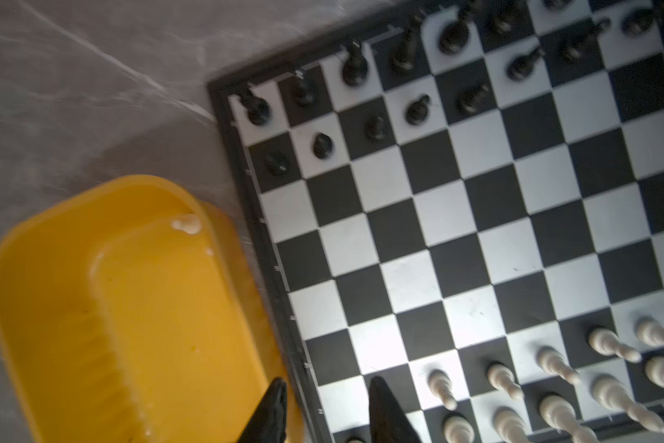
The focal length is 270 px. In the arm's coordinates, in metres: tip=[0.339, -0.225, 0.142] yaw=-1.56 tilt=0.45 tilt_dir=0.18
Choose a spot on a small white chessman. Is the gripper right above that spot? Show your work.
Small white chessman: pixel (557, 412)
Spot straight below the gripper: (338, 308)
Error right in the image ≈ 0.149 m
Error up in the image ≈ -0.062 m
Image right, in the arm's axes = (cos(yaw), sin(yaw)) = (cos(-1.56), sin(-1.56)) = (0.011, -1.000)
Image up, in the arm's axes = (-sin(yaw), cos(yaw)) = (1.000, 0.011)
Move = error right × image right + error up × image up = 0.149 × (0.011, -1.000) + (-0.062) × (1.000, 0.011) = (-0.060, -0.150) m
Goal = tip + move = (0.339, -0.225) + (-0.060, -0.150) = (0.279, -0.375) m
Distance to move = √((-0.060)² + (-0.150)²) = 0.162 m
Lined up (within 0.02 m)? 0.162 ≥ 0.02, so no
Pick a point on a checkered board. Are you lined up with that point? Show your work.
Checkered board: pixel (500, 229)
Spot straight below the gripper: (338, 308)
Error right in the image ≈ 0.114 m
Error up in the image ≈ 0.054 m
Image right, in the arm's axes = (cos(yaw), sin(yaw)) = (cos(-1.56), sin(-1.56)) = (0.011, -1.000)
Image up, in the arm's axes = (-sin(yaw), cos(yaw)) = (1.000, 0.011)
Move = error right × image right + error up × image up = 0.114 × (0.011, -1.000) + 0.054 × (1.000, 0.011) = (0.055, -0.113) m
Goal = tip + move = (0.339, -0.225) + (0.055, -0.113) = (0.394, -0.338) m
Distance to move = √(0.055² + (-0.113)²) = 0.126 m
Lined up (within 0.02 m)? 0.126 ≥ 0.02, so no
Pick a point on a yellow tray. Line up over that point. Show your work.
Yellow tray: pixel (128, 319)
Spot straight below the gripper: (338, 308)
Error right in the image ≈ -0.183 m
Error up in the image ≈ -0.019 m
Image right, in the arm's axes = (cos(yaw), sin(yaw)) = (cos(-1.56), sin(-1.56)) = (0.011, -1.000)
Image up, in the arm's axes = (-sin(yaw), cos(yaw)) = (1.000, 0.011)
Move = error right × image right + error up × image up = -0.183 × (0.011, -1.000) + (-0.019) × (1.000, 0.011) = (-0.021, 0.183) m
Goal = tip + move = (0.339, -0.225) + (-0.021, 0.183) = (0.318, -0.042) m
Distance to move = √((-0.021)² + 0.183²) = 0.184 m
Already lined up (within 0.02 m)? 0.184 ≥ 0.02, so no
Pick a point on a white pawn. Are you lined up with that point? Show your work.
White pawn: pixel (603, 339)
Spot straight below the gripper: (338, 308)
Error right in the image ≈ 0.178 m
Error up in the image ≈ -0.015 m
Image right, in the arm's axes = (cos(yaw), sin(yaw)) = (cos(-1.56), sin(-1.56)) = (0.011, -1.000)
Image up, in the arm's axes = (-sin(yaw), cos(yaw)) = (1.000, 0.011)
Move = error right × image right + error up × image up = 0.178 × (0.011, -1.000) + (-0.015) × (1.000, 0.011) = (-0.013, -0.178) m
Goal = tip + move = (0.339, -0.225) + (-0.013, -0.178) = (0.326, -0.403) m
Distance to move = √((-0.013)² + (-0.178)²) = 0.178 m
Lined up (within 0.02 m)? 0.178 ≥ 0.02, so no
